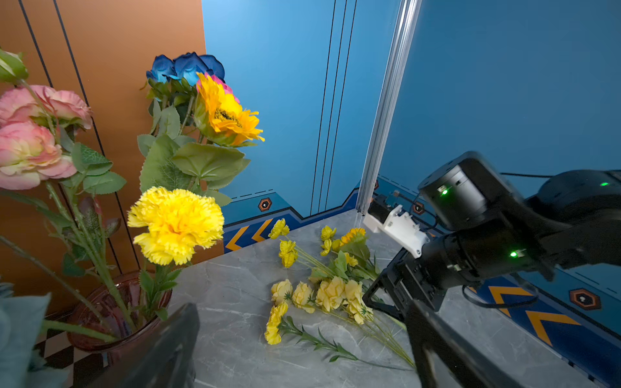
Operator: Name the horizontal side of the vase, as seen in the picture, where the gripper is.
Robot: right
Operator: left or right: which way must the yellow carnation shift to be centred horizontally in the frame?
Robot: right
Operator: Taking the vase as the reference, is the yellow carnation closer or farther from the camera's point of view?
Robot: closer
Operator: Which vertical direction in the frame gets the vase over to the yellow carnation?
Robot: up
